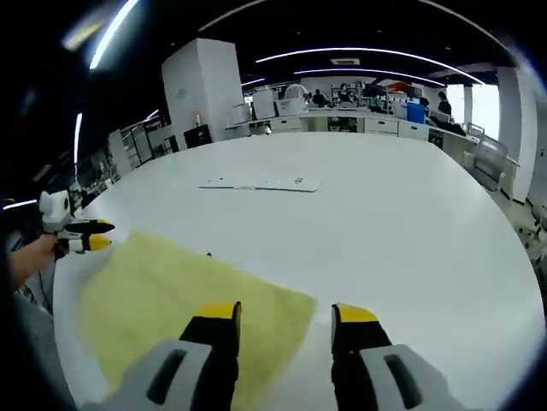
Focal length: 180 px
The depth at the garment seen at (171, 291) is 162 millimetres.
The z-distance from the camera to the strip seen at (261, 182) is 361 millimetres.
The straight-line distance between the spot at (247, 303) and the garment seen at (171, 291) is 94 millimetres.
From the camera's viewpoint, the closer of the spot at (270, 203) and the spot at (338, 288) is the spot at (338, 288).
The depth at the spot at (350, 304) is 137 millimetres.
Between the spot at (196, 115) and the spot at (247, 303), the more distant from the lens is the spot at (196, 115).
